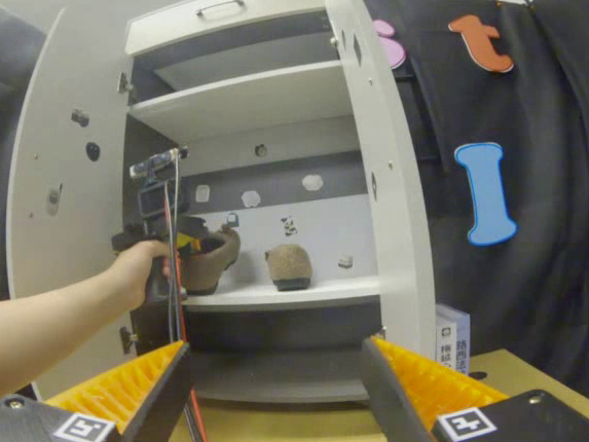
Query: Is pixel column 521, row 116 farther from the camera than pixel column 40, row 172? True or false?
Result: true
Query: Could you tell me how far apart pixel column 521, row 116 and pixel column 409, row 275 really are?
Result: Somewhere around 0.907 meters.
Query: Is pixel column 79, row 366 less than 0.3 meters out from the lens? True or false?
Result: false
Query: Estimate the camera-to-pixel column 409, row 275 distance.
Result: Somewhere near 0.277 meters.
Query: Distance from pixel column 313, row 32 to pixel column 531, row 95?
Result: Estimated: 0.747 meters.
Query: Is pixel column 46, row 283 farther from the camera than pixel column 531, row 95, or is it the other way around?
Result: Probably pixel column 531, row 95.
